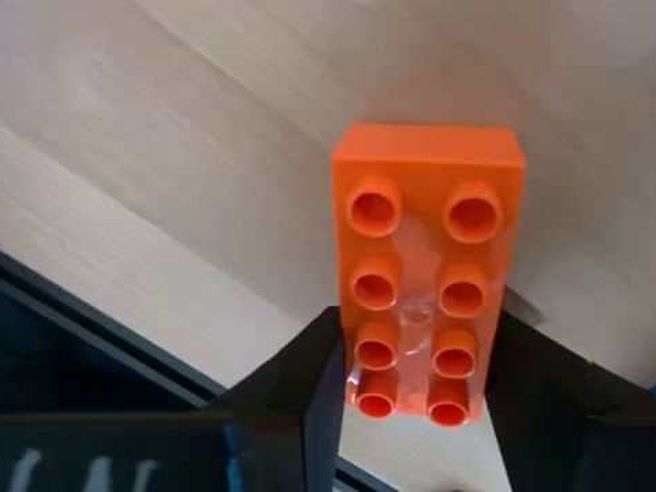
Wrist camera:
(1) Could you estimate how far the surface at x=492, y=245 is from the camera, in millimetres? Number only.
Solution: 75
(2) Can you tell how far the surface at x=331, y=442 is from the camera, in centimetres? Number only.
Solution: 8.2
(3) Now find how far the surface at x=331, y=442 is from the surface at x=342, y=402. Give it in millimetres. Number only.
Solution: 11
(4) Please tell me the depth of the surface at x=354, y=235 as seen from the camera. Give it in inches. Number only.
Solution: 3.1
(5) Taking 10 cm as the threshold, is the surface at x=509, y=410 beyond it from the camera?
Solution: Nope.
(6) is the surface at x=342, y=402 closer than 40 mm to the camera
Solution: Nope.
